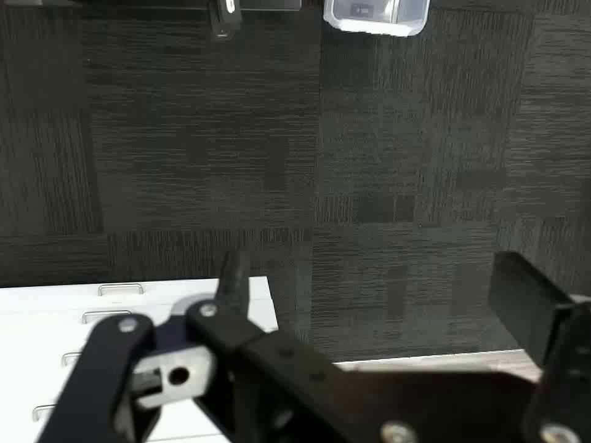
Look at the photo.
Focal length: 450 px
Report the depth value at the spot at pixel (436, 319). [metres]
The depth is 1.597 m.
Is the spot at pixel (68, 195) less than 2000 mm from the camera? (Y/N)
Y
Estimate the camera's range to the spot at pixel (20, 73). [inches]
Close to 45.3 in.
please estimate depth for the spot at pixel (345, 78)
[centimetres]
Depth: 129.1 cm.
